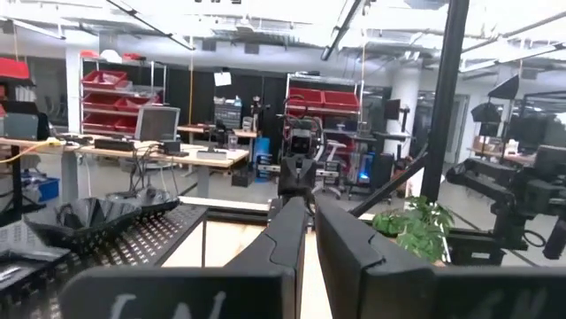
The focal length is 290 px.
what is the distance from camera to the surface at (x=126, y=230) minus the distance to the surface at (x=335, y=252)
About 1.0 ft.

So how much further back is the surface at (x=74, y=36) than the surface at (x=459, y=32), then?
Looks like 13.2 ft.

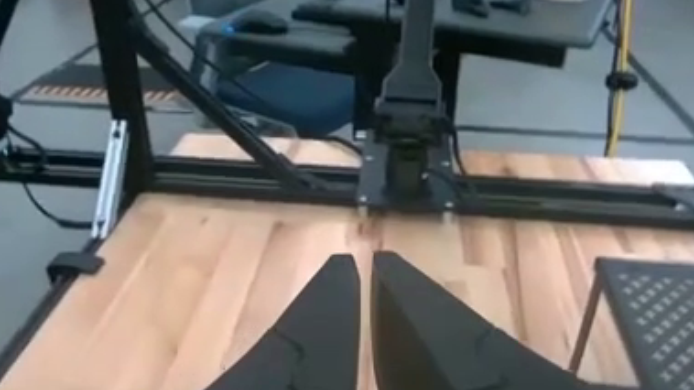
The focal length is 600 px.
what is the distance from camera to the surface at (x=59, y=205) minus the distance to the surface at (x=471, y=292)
About 0.6 ft.

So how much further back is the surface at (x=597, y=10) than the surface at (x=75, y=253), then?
Looks like 1.3 ft.

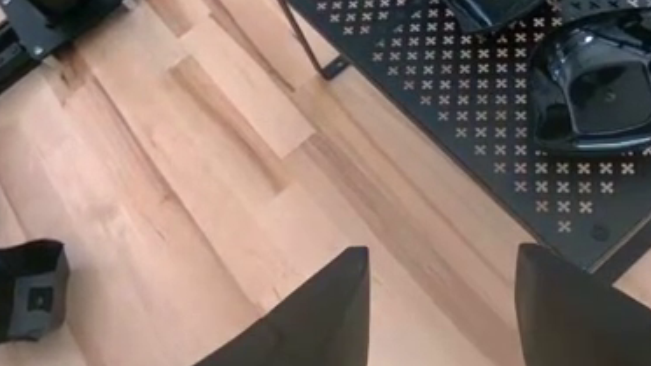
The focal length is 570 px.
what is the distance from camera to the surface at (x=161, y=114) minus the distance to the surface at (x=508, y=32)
About 0.8 ft.

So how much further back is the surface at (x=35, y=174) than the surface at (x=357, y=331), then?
Looks like 1.7 ft.

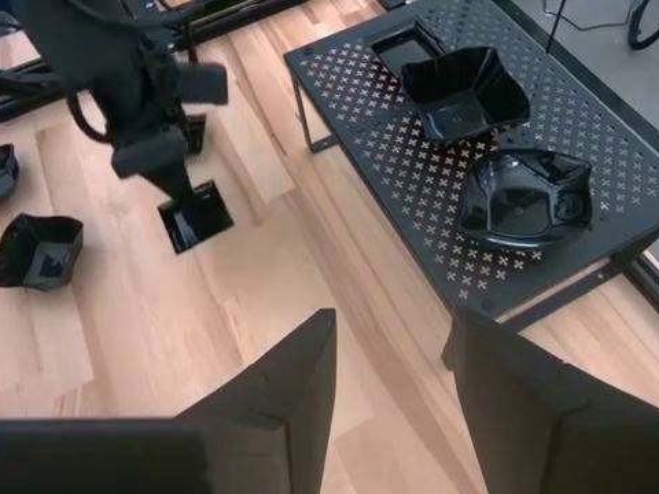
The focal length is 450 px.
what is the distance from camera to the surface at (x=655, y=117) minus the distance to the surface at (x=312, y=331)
About 4.8 ft.

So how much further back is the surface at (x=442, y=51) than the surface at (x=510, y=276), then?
Looks like 0.3 ft.

